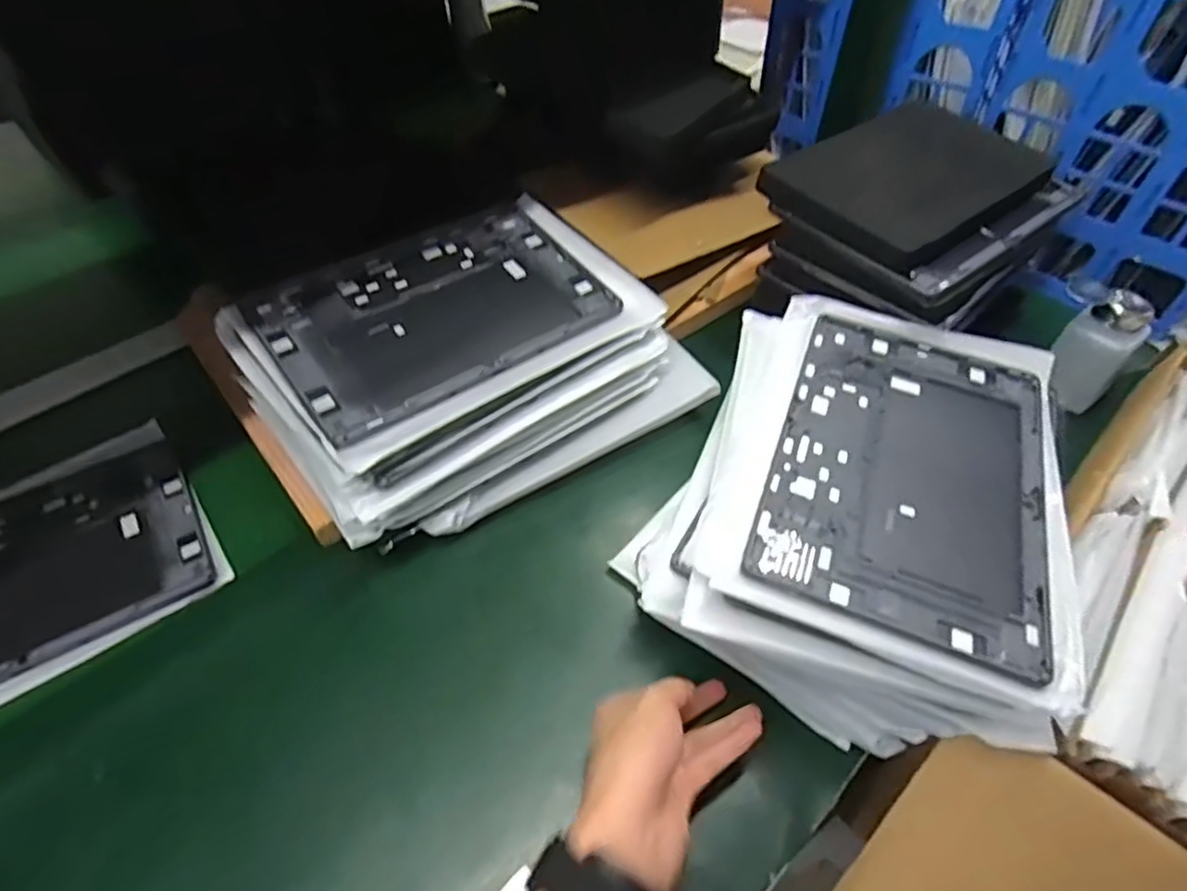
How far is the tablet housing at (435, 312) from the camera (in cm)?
52.8
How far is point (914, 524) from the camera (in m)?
0.434
